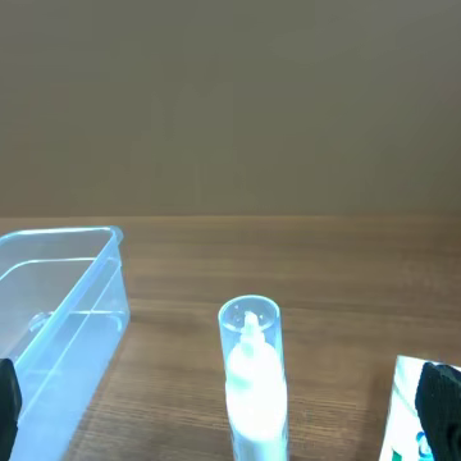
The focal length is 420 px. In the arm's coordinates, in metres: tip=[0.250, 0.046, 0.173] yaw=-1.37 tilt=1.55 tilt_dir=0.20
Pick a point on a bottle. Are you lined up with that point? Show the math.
Bottle: at (249, 313)
Going straight down, the gripper lands: below the picture
Error right in the picture: about 0.004 m
Error up in the picture: about 0.089 m
Picture right, in the arm's axes = (cos(yaw), sin(yaw)) = (cos(-1.37), sin(-1.37)) = (0.199, -0.980)
Picture up, in the arm's axes = (-sin(yaw), cos(yaw)) = (0.980, 0.199)
Move = error right * picture right + error up * picture up = 0.004 * (0.199, -0.980) + 0.089 * (0.980, 0.199) = (0.088, 0.014) m
Goal = tip + move = (0.250, 0.046) + (0.088, 0.014) = (0.338, 0.060) m
Length of the move = sqrt(0.088^2 + 0.014^2) = 0.089 m
Lined up (within 0.02 m)? 0.089 >= 0.02, so no
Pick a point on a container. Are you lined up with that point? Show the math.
Container: at (41, 283)
Going straight down, the gripper lands: below the picture
Error right in the picture: about -0.212 m
Error up in the picture: about 0.291 m
Picture right, in the arm's axes = (cos(yaw), sin(yaw)) = (cos(-1.37), sin(-1.37)) = (0.199, -0.980)
Picture up, in the arm's axes = (-sin(yaw), cos(yaw)) = (0.980, 0.199)
Move = error right * picture right + error up * picture up = -0.212 * (0.199, -0.980) + 0.291 * (0.980, 0.199) = (0.243, 0.266) m
Goal = tip + move = (0.250, 0.046) + (0.243, 0.266) = (0.493, 0.312) m
Length of the move = sqrt(0.243^2 + 0.266^2) = 0.360 m
Lined up (within 0.02 m)? 0.360 >= 0.02, so no
